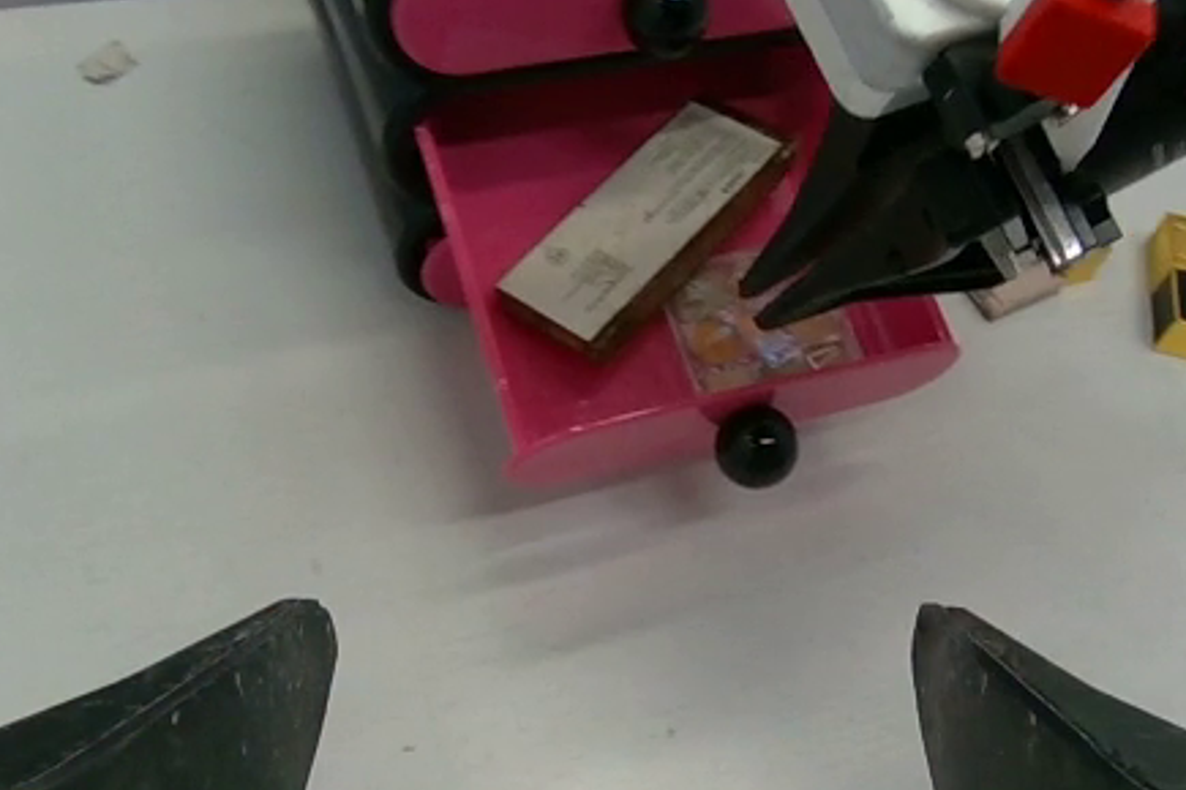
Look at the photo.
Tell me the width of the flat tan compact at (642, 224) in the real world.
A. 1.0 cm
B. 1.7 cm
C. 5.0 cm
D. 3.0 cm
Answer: C
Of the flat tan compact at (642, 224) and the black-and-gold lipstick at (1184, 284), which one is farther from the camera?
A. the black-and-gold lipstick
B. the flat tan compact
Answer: A
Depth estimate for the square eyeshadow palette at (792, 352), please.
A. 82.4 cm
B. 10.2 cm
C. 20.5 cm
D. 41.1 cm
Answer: D
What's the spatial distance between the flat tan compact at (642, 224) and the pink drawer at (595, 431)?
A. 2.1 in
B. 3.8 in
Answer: B
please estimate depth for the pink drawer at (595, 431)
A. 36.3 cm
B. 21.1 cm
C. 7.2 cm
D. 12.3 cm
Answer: A
